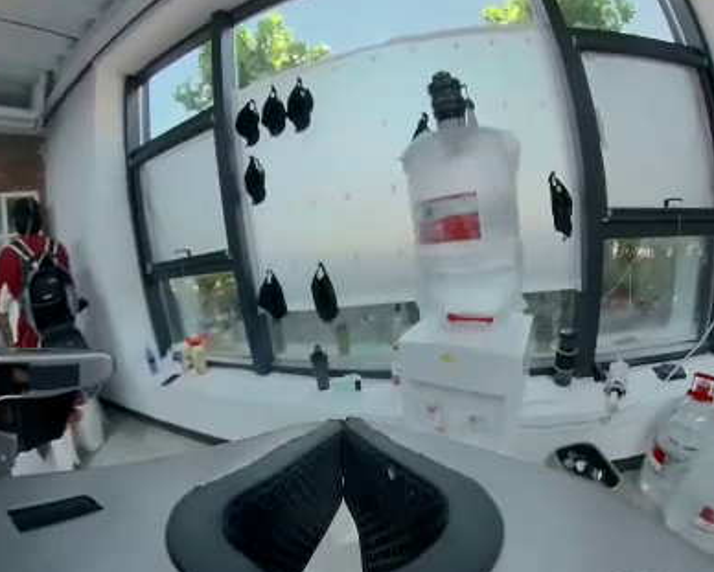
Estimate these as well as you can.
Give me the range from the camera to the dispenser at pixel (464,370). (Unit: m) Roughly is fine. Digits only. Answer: 0.6
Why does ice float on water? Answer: Ice floats because it is less dense than liquid water.
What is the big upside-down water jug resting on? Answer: A white water dispenser
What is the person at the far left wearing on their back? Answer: The person at the far left is wearing a dark backpack.
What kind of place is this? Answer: A room indoors with large windows
